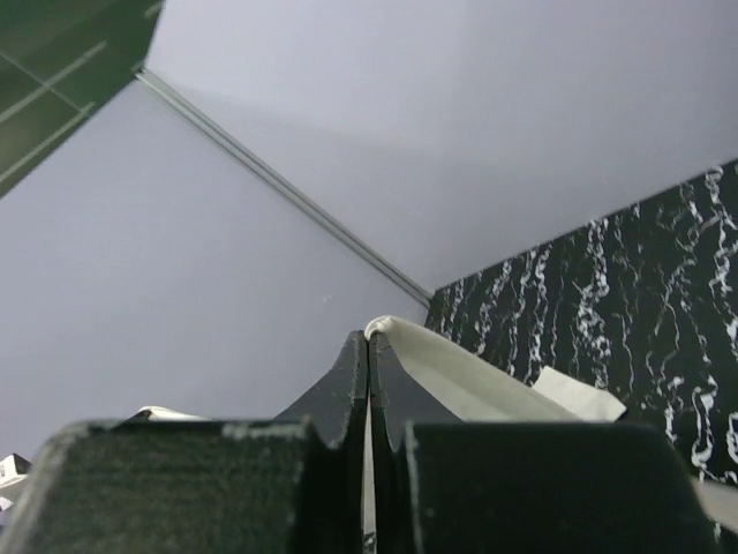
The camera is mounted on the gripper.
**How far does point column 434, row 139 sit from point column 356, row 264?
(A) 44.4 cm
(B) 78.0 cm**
A

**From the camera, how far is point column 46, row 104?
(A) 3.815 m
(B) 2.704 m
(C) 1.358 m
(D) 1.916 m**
D

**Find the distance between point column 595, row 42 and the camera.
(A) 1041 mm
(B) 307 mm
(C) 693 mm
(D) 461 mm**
C

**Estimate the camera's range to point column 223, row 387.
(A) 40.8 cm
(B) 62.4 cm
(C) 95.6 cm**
C

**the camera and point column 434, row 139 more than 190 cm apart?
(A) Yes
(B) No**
B

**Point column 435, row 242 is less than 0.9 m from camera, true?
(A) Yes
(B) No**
B

